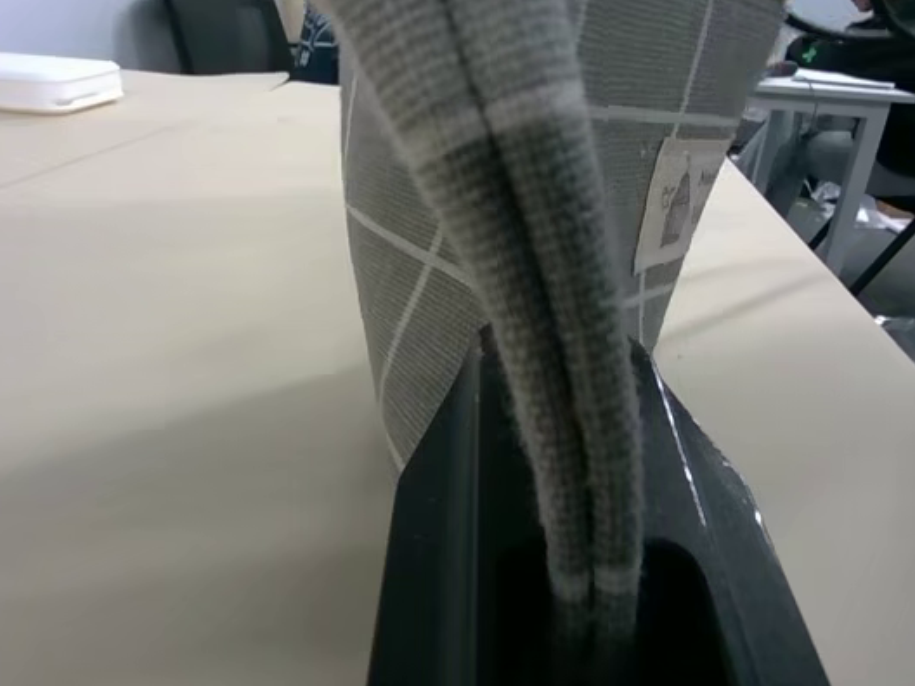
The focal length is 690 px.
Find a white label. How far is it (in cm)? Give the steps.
Location: (688, 165)
Edges: (654, 266), (696, 141)
Size in pixels = sqrt((696 - 654)**2 + (266 - 141)**2) = 132 px
Physical size ~ 2.6 cm
Depth = focal length * physical size / size in pixels = 690 * 2.6 / 132 = 13.6 cm
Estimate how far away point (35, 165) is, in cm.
38.9
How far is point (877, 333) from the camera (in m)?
0.272
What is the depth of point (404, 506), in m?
0.066
